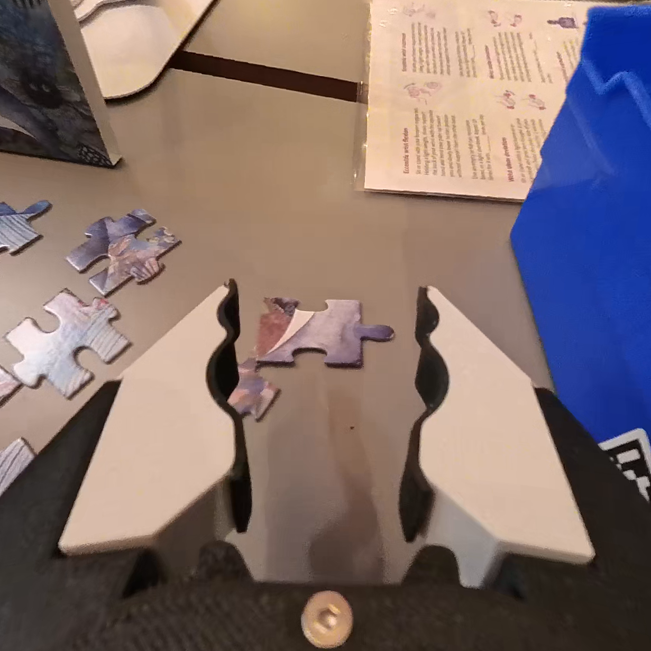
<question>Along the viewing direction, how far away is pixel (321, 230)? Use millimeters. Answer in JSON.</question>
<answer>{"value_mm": 226}</answer>
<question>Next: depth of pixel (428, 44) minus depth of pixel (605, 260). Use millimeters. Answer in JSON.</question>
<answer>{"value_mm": 162}</answer>
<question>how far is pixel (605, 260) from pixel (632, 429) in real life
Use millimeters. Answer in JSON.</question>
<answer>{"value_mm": 55}</answer>
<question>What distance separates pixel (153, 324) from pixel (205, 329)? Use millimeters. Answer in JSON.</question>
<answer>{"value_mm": 103}</answer>
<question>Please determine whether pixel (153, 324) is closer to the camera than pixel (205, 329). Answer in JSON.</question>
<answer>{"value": false}</answer>
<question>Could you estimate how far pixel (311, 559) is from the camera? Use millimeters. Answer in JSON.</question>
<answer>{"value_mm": 155}</answer>
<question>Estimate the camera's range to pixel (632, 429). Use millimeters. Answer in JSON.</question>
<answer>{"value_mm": 136}</answer>
